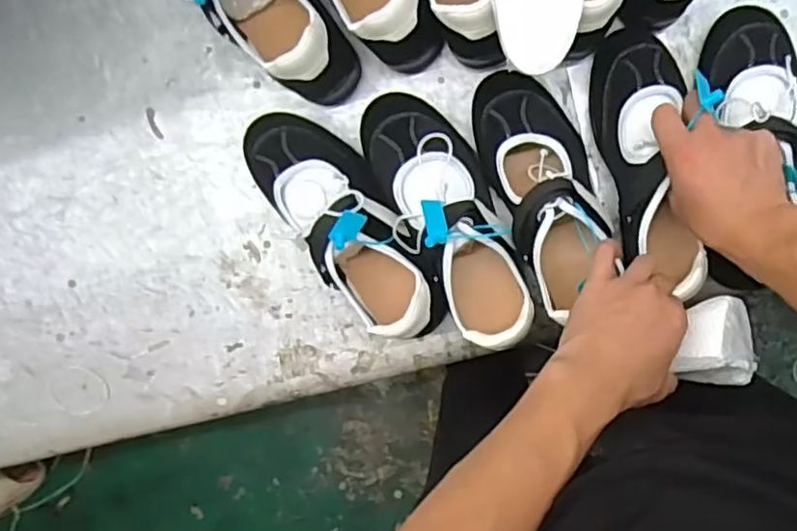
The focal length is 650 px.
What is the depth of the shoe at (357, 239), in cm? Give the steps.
Edge pixels: (268, 114), (422, 336)
True size across the line of sight ≈ 24.4 cm
Apparent size = √((422 - 268)² + (336 - 114)²) = 270 px
Depth = focal length × true size / apparent size = 650 × 24.4 / 270 = 58.7 cm
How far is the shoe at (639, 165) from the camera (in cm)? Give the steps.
Edge pixels: (644, 30), (675, 296)
True size across the line of sight ≈ 23.7 cm
Apparent size = √((675 - 644)² + (296 - 30)²) = 268 px
Depth = focal length × true size / apparent size = 650 × 23.7 / 268 = 57.5 cm
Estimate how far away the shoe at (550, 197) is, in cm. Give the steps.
Edge pixels: (485, 77), (576, 297)
True size across the line of sight ≈ 21.3 cm
Apparent size = √((576 - 485)² + (297 - 77)²) = 238 px
Depth = focal length × true size / apparent size = 650 × 21.3 / 238 = 58.2 cm
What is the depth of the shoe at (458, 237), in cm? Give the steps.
Edge pixels: (385, 93), (521, 341)
True size across the line of sight ≈ 24.8 cm
Apparent size = √((521 - 385)² + (341 - 93)²) = 283 px
Depth = focal length × true size / apparent size = 650 × 24.8 / 283 = 57.0 cm
